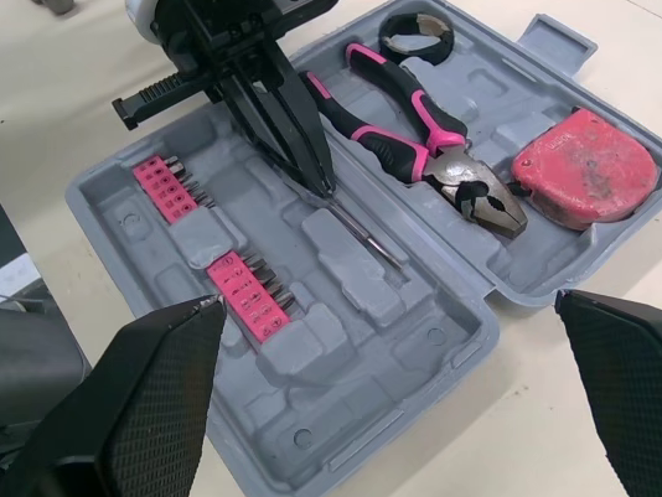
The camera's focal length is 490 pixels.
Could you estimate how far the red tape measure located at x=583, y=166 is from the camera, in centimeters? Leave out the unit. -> 22.9
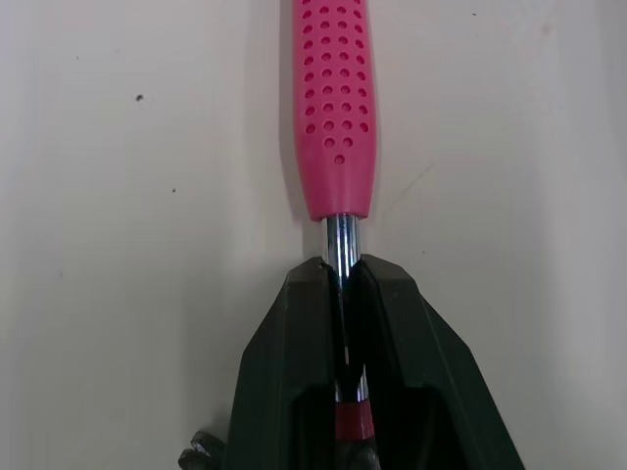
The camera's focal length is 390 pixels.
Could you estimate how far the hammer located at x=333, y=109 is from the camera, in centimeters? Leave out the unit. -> 9.9
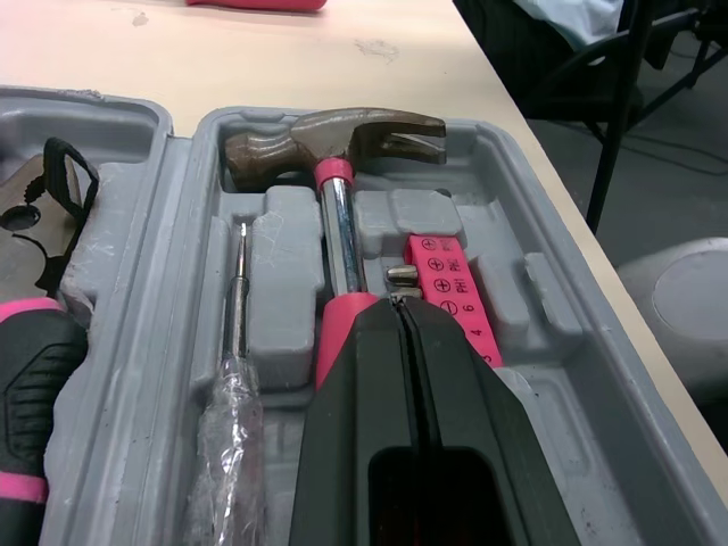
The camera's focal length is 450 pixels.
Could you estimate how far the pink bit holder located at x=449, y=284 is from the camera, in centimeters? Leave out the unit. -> 12.7
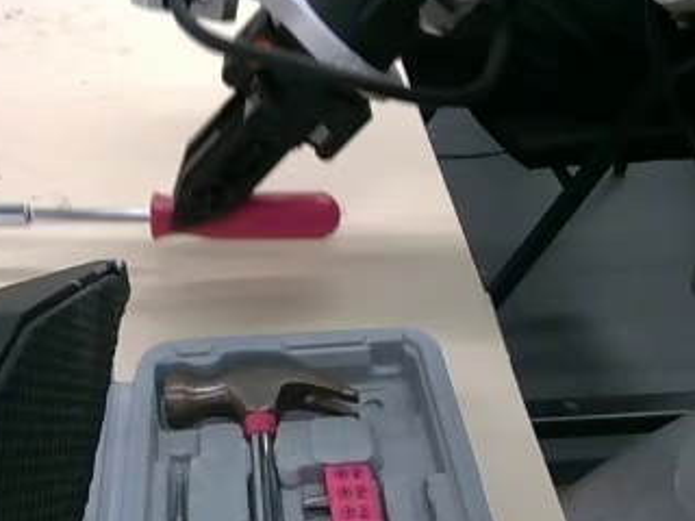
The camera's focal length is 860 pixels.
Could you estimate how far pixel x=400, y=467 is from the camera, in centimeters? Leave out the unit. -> 30.6
